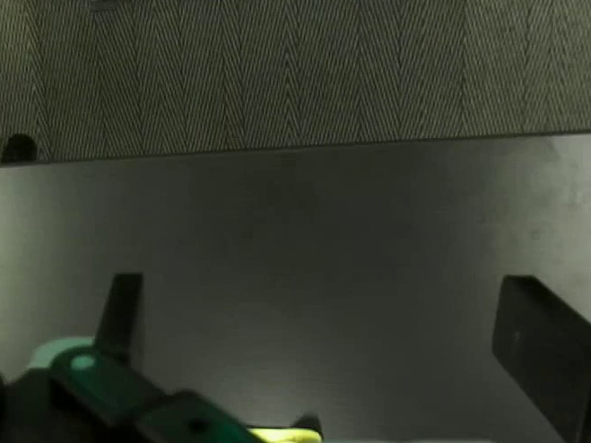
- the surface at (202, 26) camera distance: 124.4cm
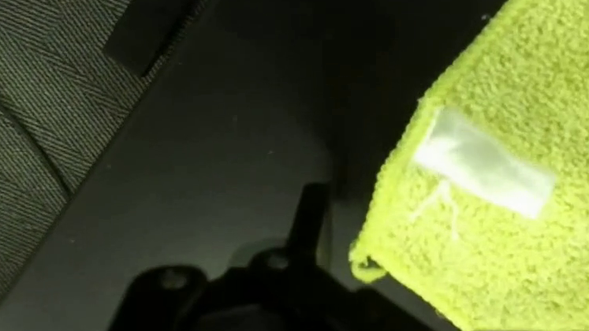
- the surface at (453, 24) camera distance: 15.2cm
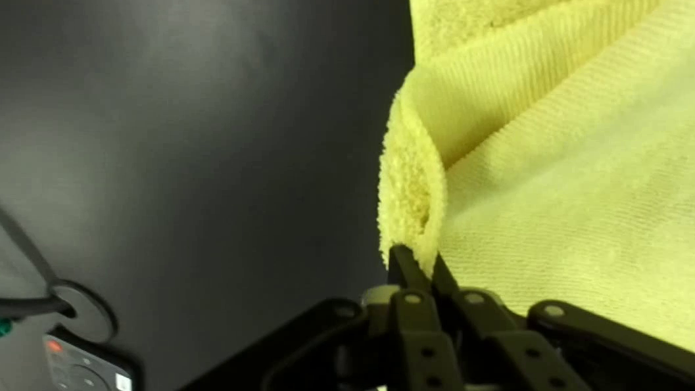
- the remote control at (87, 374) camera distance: 39.3cm
